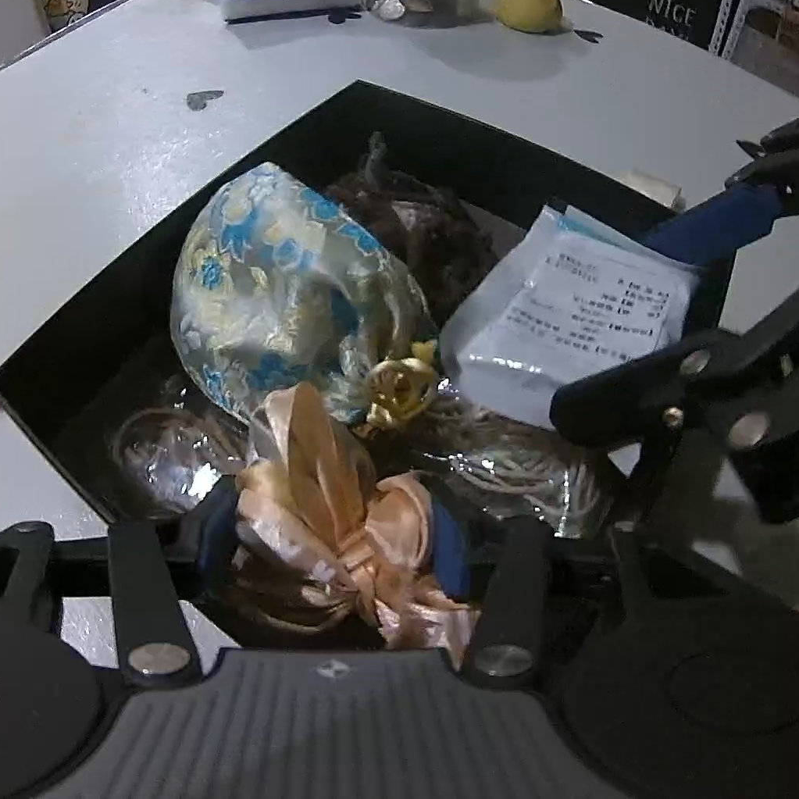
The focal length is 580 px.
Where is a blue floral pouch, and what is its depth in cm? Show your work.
Pixel: (287, 293)
Endpoints: (211, 398), (359, 224)
Apparent size = √((359 - 211)² + (398 - 224)²) = 228 px
Physical size ≈ 6.9 cm
Depth = focal length · physical size / apparent size = 580 · 6.9 / 228 = 17.6 cm
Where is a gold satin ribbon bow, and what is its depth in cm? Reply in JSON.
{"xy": [334, 543], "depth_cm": 13.0}
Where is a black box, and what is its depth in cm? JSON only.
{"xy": [61, 381], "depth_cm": 18.6}
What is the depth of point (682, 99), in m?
0.36
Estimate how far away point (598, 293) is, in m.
0.16
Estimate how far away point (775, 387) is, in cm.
7.9
